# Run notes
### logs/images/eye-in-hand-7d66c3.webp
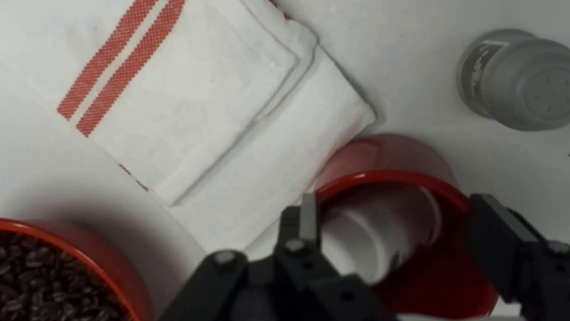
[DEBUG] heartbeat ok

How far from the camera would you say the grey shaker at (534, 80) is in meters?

The grey shaker at (534, 80) sits about 0.157 m away.

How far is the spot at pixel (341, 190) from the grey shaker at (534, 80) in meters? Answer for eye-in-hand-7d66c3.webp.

Straight line: 0.084 m.

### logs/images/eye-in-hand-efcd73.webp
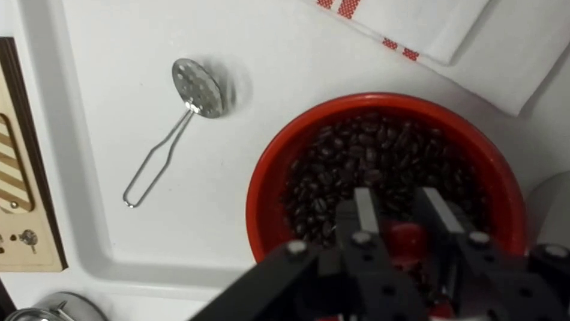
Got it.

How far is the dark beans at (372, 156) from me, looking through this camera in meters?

0.250 m or so.

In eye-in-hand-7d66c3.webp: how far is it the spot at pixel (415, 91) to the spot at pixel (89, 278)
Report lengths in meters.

Roughly 0.237 m.

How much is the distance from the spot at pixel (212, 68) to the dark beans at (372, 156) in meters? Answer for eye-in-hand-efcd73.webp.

Estimated: 0.140 m.

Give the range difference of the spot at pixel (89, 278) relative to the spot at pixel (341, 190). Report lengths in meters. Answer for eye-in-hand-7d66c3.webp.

0.112 m farther.

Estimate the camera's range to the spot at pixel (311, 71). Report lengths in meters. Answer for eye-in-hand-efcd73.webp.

About 0.300 m.

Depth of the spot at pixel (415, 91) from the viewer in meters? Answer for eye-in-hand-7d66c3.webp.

Maybe 0.234 m.

